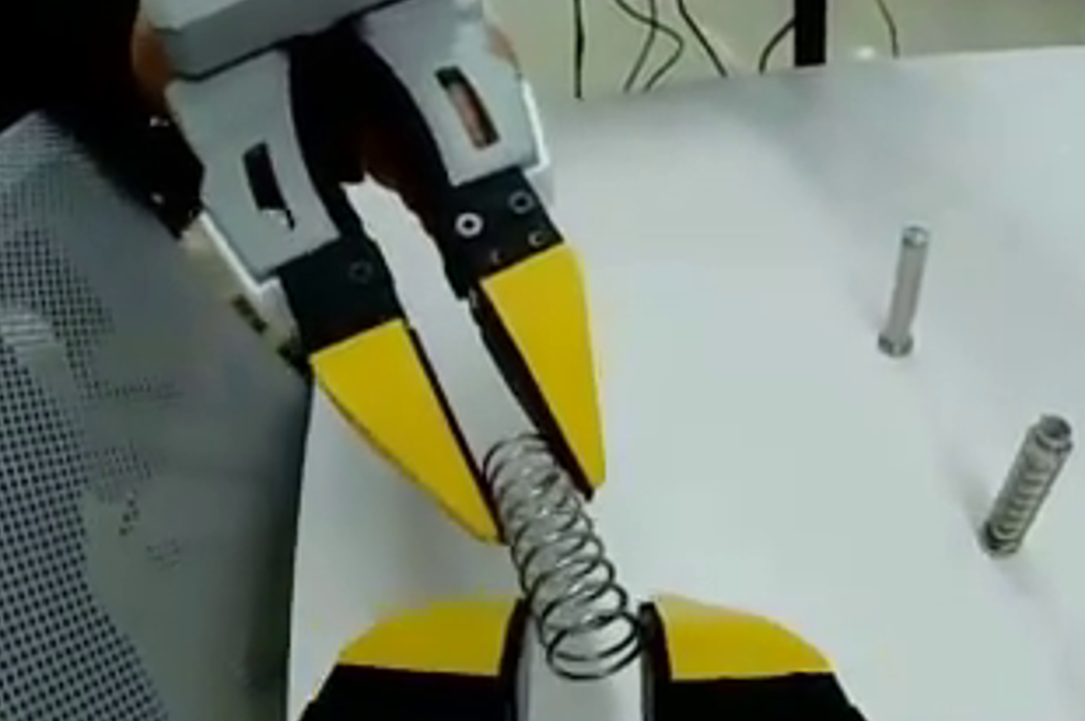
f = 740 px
If the coil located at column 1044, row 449 and the spring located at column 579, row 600 were towed in a line straight toward the camera, would the spring be in front? yes
Of the statements the spring is nearer or the coil is nearer, regarding closeness to the lens, which one is an error? the coil is nearer
If the coil is to end up where the spring is now, must it go left or right in the camera view? left
Dragging a cursor across the photo from the left edge to the right edge, which would it pass first, the spring or the coil? the spring
